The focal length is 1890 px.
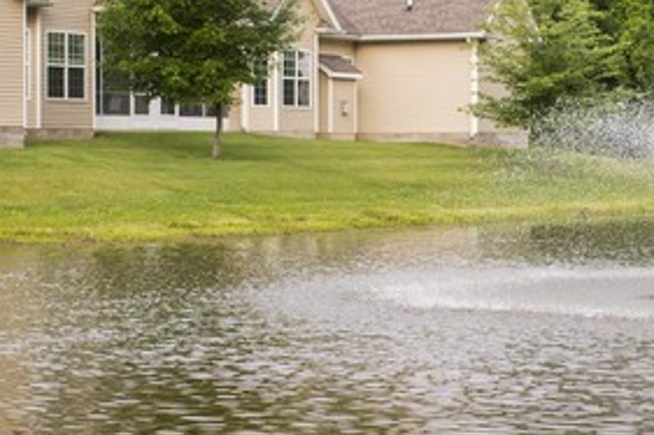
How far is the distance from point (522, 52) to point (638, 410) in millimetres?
48717

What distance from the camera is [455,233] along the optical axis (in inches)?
1582

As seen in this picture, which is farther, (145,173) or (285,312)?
(145,173)

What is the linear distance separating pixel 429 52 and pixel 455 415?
5444cm

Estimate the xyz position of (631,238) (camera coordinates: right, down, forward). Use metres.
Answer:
(6.26, 0.43, 38.54)

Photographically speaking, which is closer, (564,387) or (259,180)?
(564,387)

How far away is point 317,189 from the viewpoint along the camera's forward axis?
157ft

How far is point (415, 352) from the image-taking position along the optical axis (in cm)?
1963

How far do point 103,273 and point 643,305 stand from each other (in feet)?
31.1

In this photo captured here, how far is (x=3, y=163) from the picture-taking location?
45.4 metres

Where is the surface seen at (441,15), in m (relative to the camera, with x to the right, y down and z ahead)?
(4.19, -7.45, 69.37)

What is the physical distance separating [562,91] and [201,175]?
17.6 m

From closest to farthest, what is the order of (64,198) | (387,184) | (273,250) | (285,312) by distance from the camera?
(285,312) < (273,250) < (64,198) < (387,184)

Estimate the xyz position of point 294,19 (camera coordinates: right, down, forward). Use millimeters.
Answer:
(-963, -5878, 56346)

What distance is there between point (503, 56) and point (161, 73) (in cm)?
1520

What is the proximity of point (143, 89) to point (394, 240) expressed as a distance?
18157mm

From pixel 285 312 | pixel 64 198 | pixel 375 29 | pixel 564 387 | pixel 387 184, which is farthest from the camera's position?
pixel 375 29

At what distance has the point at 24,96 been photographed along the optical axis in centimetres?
5120

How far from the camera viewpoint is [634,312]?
23.4m

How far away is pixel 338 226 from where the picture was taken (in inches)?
1648

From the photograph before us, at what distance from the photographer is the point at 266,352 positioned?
65.5 ft

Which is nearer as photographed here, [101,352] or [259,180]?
[101,352]

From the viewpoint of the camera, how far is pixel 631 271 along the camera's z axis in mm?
30082
